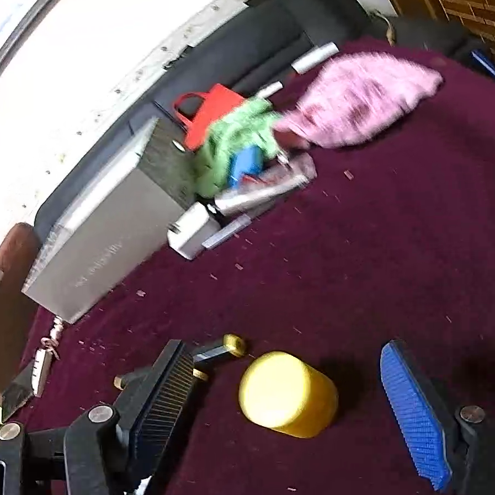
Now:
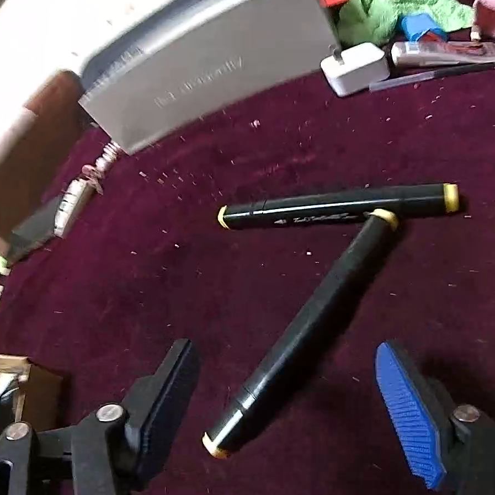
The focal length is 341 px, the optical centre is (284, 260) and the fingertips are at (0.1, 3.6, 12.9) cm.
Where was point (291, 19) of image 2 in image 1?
[142, 202]
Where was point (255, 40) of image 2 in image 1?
[125, 224]
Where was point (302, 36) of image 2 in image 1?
[154, 213]
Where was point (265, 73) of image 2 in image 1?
[143, 245]
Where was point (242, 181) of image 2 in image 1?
[134, 346]
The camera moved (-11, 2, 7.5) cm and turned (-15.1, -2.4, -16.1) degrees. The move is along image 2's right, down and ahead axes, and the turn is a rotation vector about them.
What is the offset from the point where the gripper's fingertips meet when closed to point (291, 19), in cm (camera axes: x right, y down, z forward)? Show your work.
Same point in image 1: (142, 202)
Lens distortion: too large to triangulate
Estimated depth ≈ 23.8 cm
Right of the camera ≈ 0.6 cm
Down from the camera ≈ -20.6 cm
From the fingertips = (right, down, depth) - fingertips = (0.6, -20.6, 23.8) - (0.1, 3.6, 12.9) = (0.5, -24.2, 10.9) cm
Is that point where the fingertips would close? no
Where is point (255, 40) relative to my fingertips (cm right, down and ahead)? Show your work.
Same point in image 1: (125, 224)
Lens distortion: too large to triangulate
Estimated depth ≈ 25.6 cm
Right of the camera ≈ -2.6 cm
Down from the camera ≈ -19.5 cm
From the fingertips = (right, down, depth) - fingertips = (-2.6, -19.5, 25.6) - (0.1, 3.6, 12.9) = (-2.7, -23.1, 12.7) cm
Is that point where the fingertips would close? no
